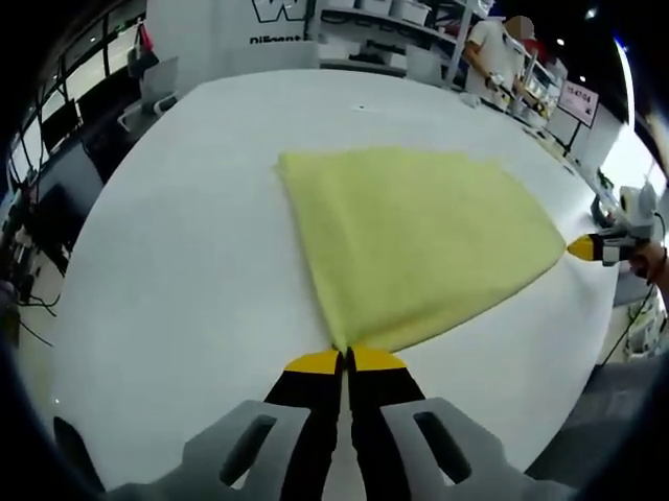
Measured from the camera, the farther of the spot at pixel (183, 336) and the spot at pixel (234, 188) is the spot at pixel (234, 188).
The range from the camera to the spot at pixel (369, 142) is 28.1 cm.
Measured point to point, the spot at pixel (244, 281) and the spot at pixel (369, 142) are 24.5 cm apart.
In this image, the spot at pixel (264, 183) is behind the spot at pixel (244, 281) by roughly 6.2 cm.
